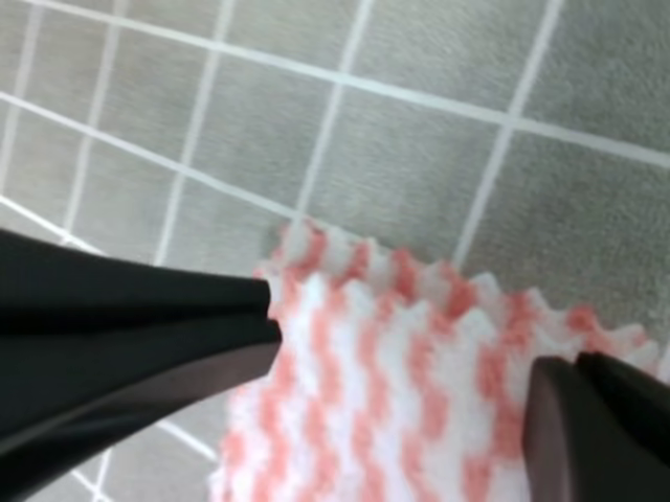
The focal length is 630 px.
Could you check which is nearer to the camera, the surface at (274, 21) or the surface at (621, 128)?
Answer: the surface at (621, 128)
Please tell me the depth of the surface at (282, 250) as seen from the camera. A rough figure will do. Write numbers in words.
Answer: eighteen centimetres
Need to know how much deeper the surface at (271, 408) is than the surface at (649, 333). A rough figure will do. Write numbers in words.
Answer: four centimetres
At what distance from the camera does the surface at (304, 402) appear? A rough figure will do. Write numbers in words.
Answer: sixteen centimetres
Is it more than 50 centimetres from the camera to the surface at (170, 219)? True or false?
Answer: false
